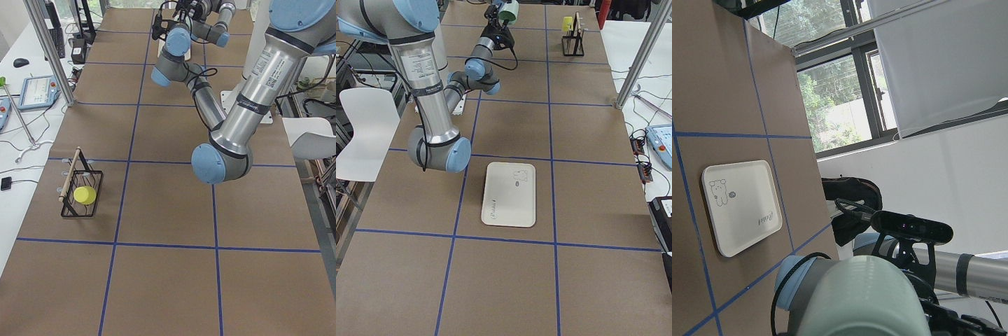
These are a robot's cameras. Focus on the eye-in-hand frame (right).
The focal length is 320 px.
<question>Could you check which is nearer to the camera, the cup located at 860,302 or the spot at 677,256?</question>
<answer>cup located at 860,302</answer>
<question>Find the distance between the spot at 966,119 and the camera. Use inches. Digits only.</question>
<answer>93.9</answer>
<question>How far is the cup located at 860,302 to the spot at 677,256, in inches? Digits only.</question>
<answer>24.2</answer>
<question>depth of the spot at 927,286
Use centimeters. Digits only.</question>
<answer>33.8</answer>
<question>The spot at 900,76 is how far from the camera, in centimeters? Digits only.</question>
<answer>248.8</answer>
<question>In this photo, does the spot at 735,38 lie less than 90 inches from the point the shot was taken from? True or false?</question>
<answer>true</answer>
